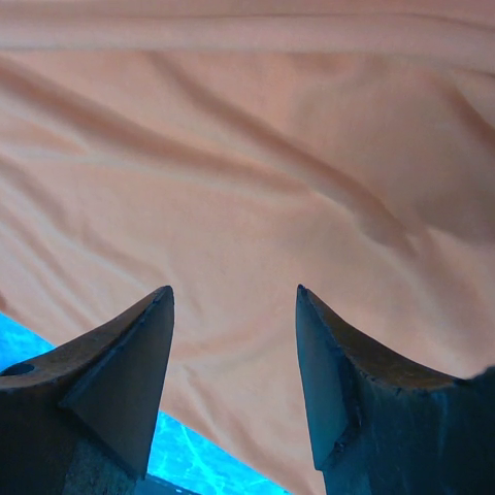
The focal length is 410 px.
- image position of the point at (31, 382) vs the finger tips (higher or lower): lower
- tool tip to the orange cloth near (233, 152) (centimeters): 6.8
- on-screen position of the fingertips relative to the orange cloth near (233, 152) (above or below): below
